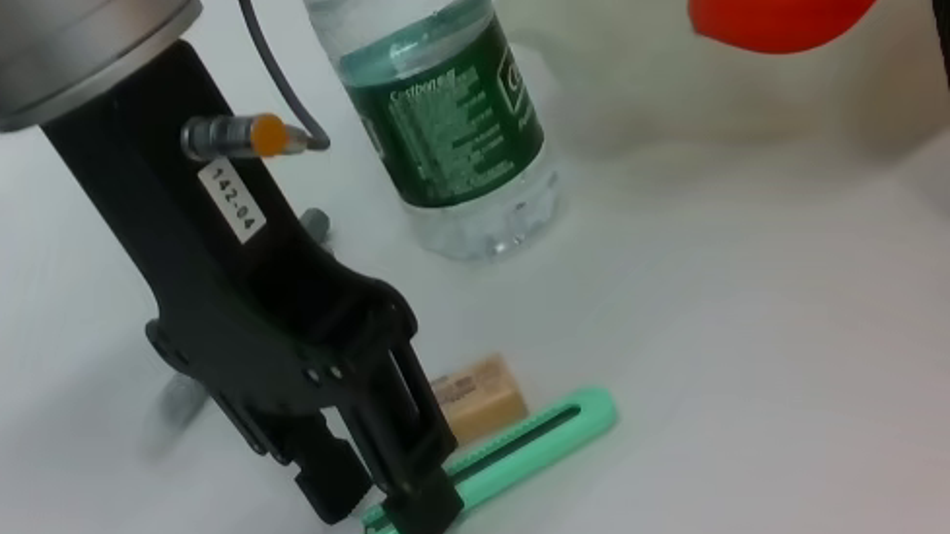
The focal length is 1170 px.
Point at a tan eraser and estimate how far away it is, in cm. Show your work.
Location: (480, 402)
Edges: (466, 369), (496, 430)
Apparent size = sqrt((496 - 466)^2 + (430 - 369)^2) = 68 px
True size: about 2.2 cm
Depth = focal length * true size / apparent size = 1170 * 2.2 / 68 = 37.9 cm
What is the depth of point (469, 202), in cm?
41.9
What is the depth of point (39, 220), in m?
0.653
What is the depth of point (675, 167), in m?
0.433
